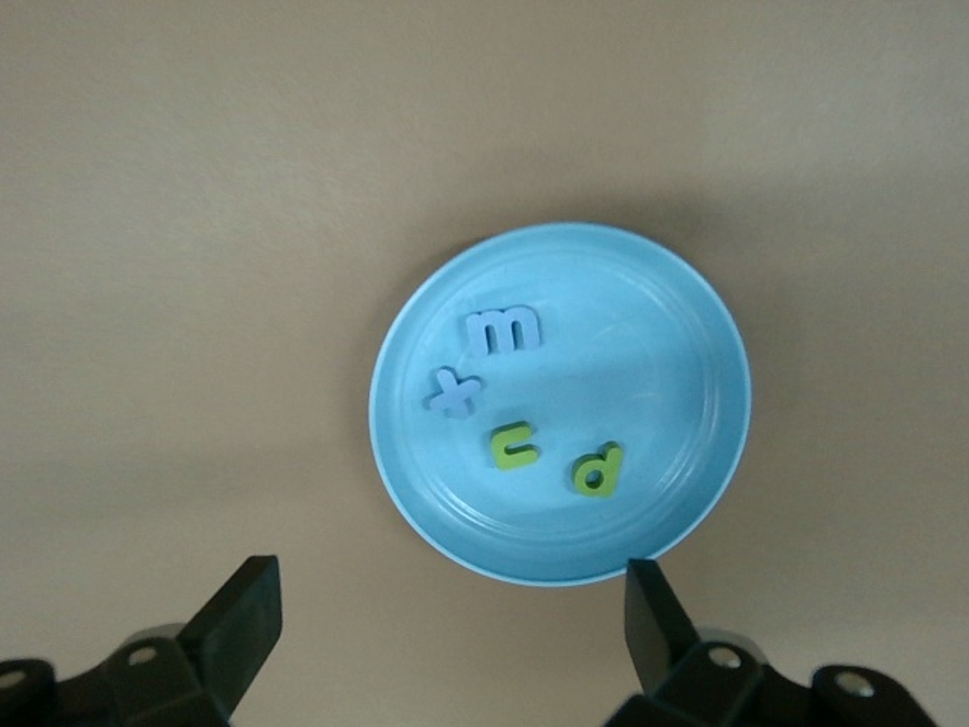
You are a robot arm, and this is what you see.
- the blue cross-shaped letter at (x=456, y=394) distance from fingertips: 15.9 cm
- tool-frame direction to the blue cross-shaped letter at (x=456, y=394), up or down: up
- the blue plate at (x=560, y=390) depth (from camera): 32.4 cm
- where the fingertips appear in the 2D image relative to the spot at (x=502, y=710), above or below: above
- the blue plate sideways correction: right: 4.9 cm
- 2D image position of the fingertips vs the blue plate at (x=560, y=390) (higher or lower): lower
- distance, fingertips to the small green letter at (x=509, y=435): 16.0 cm
